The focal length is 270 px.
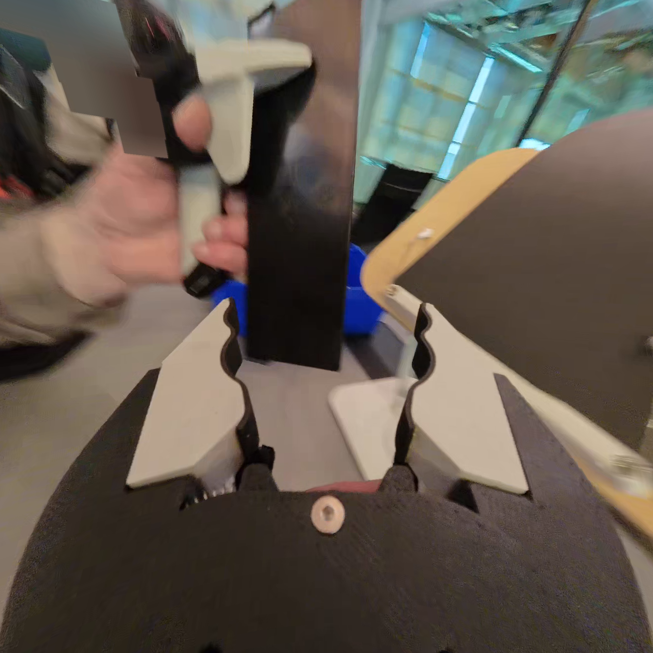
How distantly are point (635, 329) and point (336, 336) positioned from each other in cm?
20.7

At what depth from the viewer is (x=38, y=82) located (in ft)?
4.362

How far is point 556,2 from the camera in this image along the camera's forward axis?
122.50 inches

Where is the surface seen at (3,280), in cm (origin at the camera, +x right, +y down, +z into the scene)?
(-25.9, -3.7, 22.0)

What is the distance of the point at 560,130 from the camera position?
4438 mm

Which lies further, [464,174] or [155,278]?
[464,174]

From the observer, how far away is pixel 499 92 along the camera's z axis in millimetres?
4851

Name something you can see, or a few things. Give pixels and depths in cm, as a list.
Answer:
- thin black panel (300, 212): 14.8 cm

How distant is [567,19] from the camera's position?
3237mm

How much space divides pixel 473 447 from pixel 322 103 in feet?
0.521

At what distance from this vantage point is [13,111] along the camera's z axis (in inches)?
54.35

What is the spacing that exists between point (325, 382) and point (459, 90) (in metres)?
6.562

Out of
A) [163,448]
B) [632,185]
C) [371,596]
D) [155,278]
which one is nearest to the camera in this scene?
[371,596]

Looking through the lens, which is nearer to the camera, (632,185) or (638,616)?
(638,616)

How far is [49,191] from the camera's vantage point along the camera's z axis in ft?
5.193

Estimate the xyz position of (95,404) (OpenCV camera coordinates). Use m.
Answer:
(-0.248, 0.083, 0.293)

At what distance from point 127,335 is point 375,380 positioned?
0.362 meters

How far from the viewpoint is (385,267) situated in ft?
1.014
